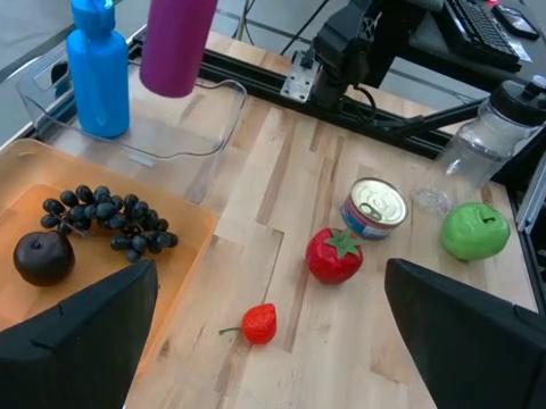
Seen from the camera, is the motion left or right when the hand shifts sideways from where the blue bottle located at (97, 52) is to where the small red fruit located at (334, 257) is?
right
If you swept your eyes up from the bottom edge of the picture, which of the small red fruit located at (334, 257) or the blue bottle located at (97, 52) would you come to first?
the small red fruit
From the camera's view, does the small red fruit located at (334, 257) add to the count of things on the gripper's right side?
yes
